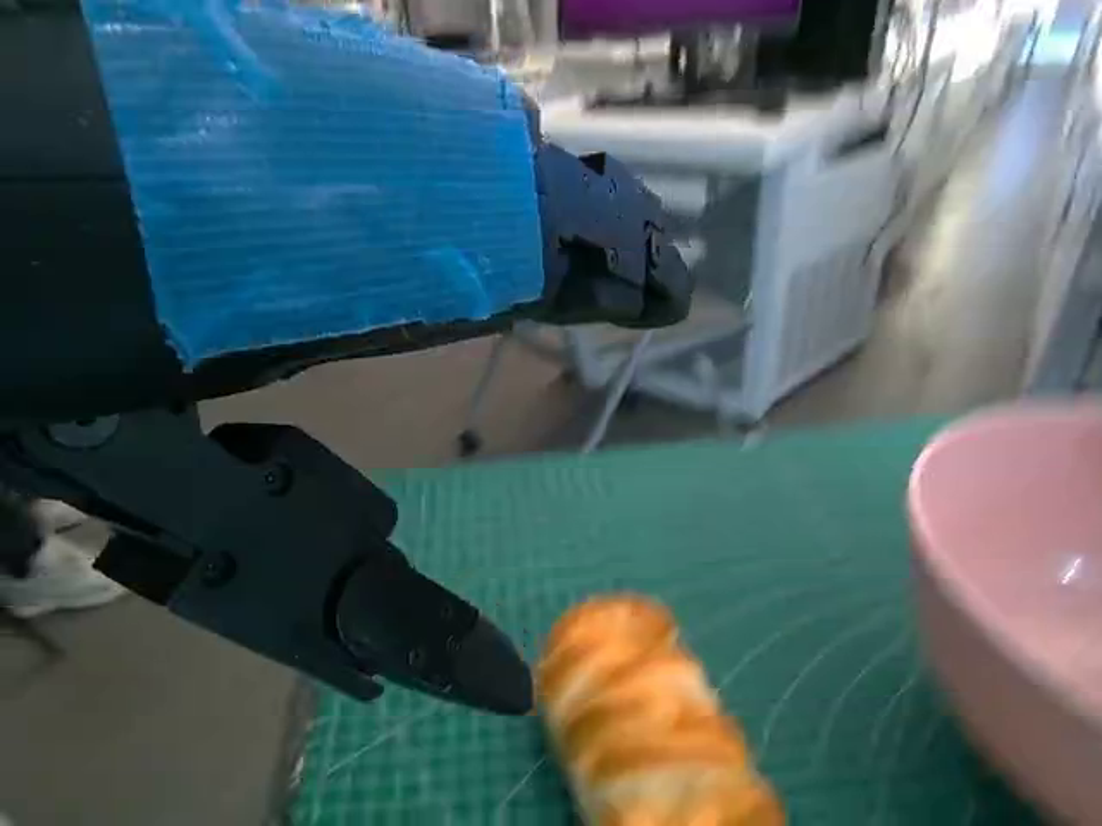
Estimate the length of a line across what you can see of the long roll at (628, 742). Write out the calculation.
True span ~ 6.1 cm
Edge pixels: (566, 775), (716, 696)
Span in the image = sqrt((716 - 566)**2 + (775 - 696)**2) = 170 px
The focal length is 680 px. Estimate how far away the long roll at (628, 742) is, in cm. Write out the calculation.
Distance from the camera = focal length * true span / span in the image = 680 * 6.1 / 170 = 24.4 cm
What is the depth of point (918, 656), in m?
0.29
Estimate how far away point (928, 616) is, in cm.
21.1
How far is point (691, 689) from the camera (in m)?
0.24
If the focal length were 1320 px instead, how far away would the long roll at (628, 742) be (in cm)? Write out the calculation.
Distance from the camera = focal length * true span / span in the image = 1320 * 6.1 / 170 = 47.4 cm
